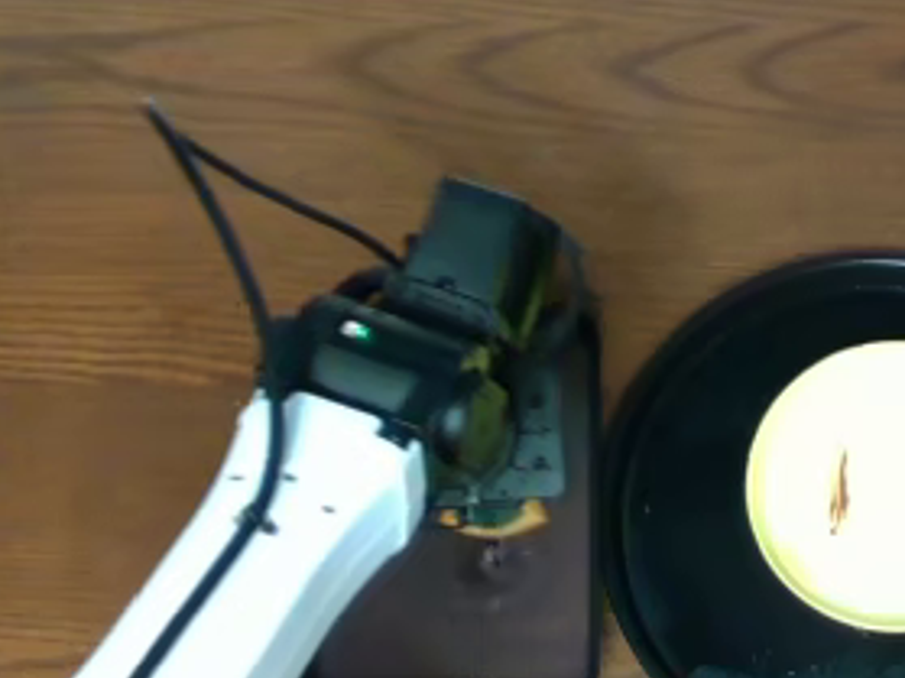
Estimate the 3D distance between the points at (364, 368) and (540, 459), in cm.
19.1
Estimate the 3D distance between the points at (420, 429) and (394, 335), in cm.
4.7
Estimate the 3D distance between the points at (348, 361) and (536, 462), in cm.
19.2
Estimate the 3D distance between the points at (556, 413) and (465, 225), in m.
0.142
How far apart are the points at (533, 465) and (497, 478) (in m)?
0.019
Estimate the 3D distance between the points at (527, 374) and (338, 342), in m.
0.186
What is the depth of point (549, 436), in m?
0.730
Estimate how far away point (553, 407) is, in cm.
73.1
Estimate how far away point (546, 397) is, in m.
0.732
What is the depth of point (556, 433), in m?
0.730
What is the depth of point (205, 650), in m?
0.466
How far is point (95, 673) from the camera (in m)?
0.458
